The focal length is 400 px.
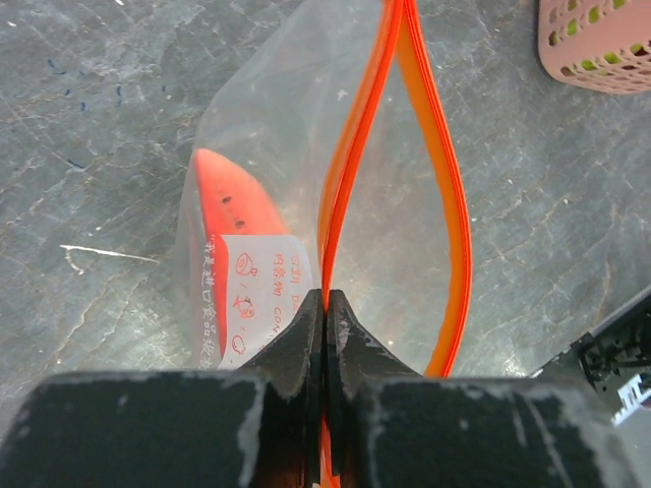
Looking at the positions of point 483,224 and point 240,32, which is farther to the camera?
point 483,224

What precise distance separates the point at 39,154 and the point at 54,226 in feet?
0.172

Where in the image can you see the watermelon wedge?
[229,203]

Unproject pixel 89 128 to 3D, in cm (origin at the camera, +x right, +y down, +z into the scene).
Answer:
(-18.0, -8.5, 29.1)

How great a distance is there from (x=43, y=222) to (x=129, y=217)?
5.8cm

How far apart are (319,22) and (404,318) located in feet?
0.908

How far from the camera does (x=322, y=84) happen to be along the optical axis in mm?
341

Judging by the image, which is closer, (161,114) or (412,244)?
(161,114)

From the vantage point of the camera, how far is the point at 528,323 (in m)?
0.427

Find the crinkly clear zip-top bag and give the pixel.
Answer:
(276,113)

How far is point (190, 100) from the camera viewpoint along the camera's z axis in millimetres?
311

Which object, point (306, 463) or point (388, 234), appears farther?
point (388, 234)

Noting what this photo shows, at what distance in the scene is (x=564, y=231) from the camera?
0.436 metres

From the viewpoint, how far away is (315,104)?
0.340m

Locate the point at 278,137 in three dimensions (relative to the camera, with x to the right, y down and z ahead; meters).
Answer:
(-0.044, -0.087, 0.327)

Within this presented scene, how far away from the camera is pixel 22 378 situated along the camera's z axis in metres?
0.287

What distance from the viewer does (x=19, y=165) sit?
0.279 m

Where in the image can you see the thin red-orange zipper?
[455, 194]

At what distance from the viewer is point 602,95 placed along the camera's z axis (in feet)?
1.450

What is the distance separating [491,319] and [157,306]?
0.322 meters
